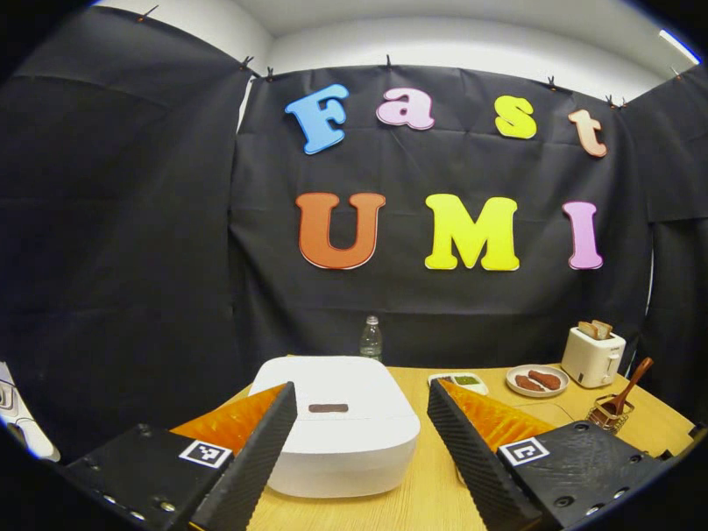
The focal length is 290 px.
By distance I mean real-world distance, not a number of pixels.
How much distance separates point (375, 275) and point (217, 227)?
610mm

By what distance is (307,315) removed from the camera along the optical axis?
94.9 cm

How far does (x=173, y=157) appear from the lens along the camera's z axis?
0.729 m

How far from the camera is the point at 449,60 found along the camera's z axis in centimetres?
90.2

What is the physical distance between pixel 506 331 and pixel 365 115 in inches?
41.75

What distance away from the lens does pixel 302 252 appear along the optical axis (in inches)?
37.91

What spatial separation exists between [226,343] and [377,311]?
599 mm

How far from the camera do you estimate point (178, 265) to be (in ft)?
2.611

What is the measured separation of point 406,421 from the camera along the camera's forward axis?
283 mm

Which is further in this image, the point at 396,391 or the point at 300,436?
the point at 396,391

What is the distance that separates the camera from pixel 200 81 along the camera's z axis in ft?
2.348

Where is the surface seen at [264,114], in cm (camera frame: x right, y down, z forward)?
(-40.0, -73.8, 100.1)

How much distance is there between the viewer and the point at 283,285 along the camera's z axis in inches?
37.88

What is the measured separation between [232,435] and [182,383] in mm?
965

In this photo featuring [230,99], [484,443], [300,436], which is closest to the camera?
[484,443]

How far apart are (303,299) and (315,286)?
64mm

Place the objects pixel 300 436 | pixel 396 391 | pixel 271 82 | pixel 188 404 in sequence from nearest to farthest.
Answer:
pixel 300 436, pixel 396 391, pixel 188 404, pixel 271 82

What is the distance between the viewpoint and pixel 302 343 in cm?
95.9

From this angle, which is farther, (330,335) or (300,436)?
(330,335)

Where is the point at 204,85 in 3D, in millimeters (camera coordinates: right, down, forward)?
(-593, -783, 742)

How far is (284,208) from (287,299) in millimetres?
373

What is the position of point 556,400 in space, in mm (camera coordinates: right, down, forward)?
(514, 400, 495)

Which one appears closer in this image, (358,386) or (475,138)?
(358,386)
